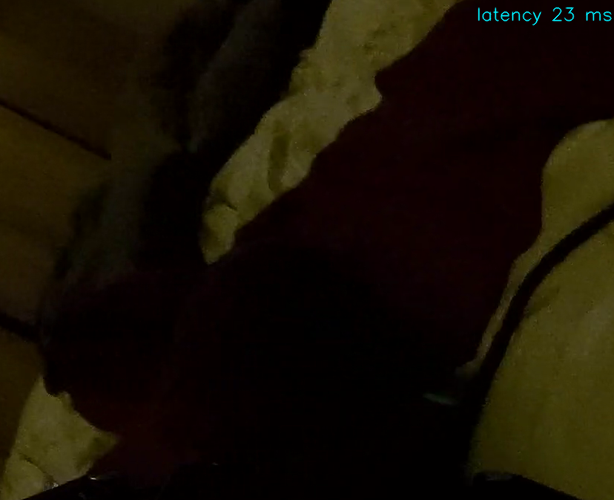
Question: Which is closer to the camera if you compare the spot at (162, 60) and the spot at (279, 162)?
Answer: the spot at (279, 162)

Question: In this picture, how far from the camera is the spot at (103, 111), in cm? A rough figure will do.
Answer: 219 cm

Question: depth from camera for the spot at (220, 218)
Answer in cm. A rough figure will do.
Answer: 71 cm

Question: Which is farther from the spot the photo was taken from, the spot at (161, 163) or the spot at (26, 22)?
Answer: the spot at (26, 22)

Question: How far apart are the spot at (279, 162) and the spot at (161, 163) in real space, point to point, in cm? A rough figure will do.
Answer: 18 cm

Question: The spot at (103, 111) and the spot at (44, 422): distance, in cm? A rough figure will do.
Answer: 175 cm

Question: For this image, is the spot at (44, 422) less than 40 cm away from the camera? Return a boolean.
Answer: false

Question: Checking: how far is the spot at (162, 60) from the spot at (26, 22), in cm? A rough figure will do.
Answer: 219 cm

